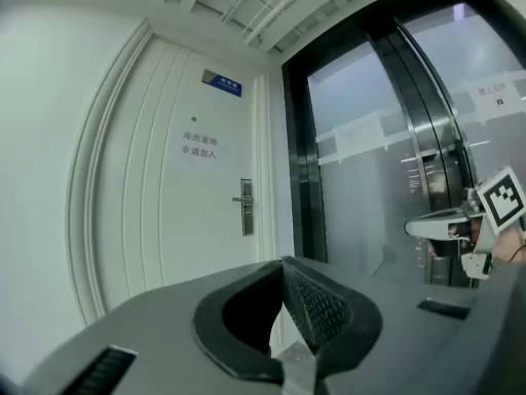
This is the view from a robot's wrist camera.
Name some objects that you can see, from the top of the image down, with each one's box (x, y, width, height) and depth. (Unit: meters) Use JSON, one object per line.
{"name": "white door", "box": [96, 38, 161, 272], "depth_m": 0.679}
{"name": "white paper sign", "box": [334, 112, 51, 47], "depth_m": 0.919}
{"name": "white paper sign", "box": [168, 130, 57, 39], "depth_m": 0.744}

